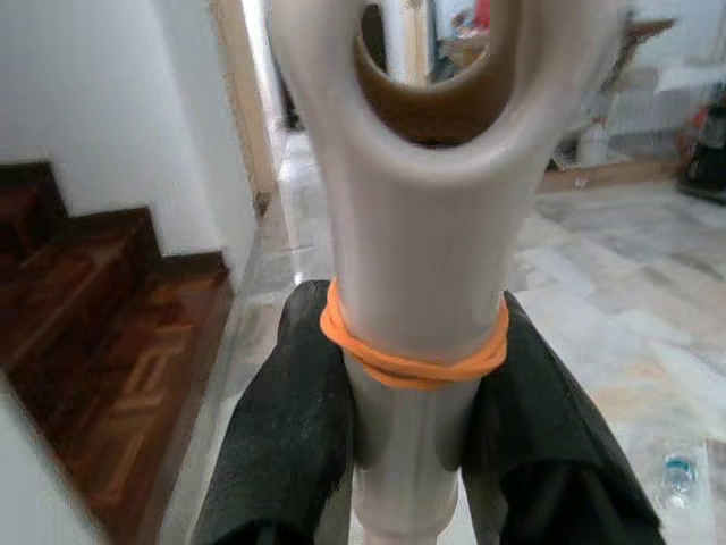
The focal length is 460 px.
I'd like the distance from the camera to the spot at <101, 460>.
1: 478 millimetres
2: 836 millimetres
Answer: 2
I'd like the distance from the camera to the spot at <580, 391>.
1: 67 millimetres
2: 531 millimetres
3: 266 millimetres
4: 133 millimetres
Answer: 1
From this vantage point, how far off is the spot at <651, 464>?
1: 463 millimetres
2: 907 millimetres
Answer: 2
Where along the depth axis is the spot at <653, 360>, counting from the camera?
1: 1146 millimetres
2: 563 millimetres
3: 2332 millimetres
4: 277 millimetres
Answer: 1
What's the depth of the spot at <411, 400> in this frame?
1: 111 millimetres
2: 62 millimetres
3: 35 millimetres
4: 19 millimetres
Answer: 2
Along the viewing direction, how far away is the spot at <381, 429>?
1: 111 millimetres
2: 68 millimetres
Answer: 2
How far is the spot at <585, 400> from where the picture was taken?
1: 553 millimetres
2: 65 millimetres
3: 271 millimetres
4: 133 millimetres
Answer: 2
